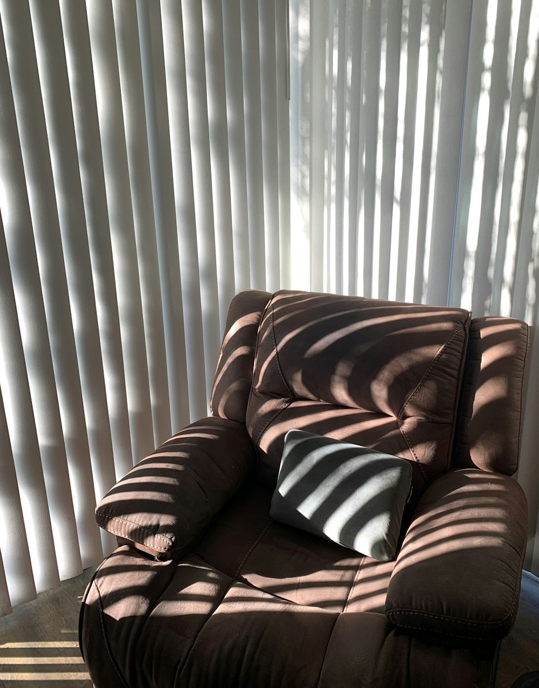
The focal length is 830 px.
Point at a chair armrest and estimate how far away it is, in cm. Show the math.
Pixel: (461, 557)
Edge pixels: (436, 632), (491, 473)
Size in the image = √((491 − 436)² + (632 − 473)²) = 168 px
Actual size ≈ 39.1 cm
Distance from the camera = focal length × actual size ÷ size in the image = 830 × 39.1 ÷ 168 = 193.2 cm
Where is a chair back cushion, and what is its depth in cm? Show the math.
Pixel: (358, 378)
Edge pixels: (255, 369), (459, 384)
Size in the image = √((459 − 255)² + (384 − 369)²) = 205 px
Actual size ≈ 60.0 cm
Distance from the camera = focal length × actual size ÷ size in the image = 830 × 60.0 ÷ 205 = 242.9 cm
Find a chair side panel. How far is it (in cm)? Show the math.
Pixel: (491, 396)
Edge pixels: (484, 470), (499, 317)
Size in the image = √((499 − 484)² + (470 − 317)²) = 154 px
Actual size ≈ 42.6 cm
Distance from the camera = focal length × actual size ÷ size in the image = 830 × 42.6 ÷ 154 = 229.6 cm
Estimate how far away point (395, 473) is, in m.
2.238
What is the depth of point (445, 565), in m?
1.922
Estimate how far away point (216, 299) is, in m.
2.987
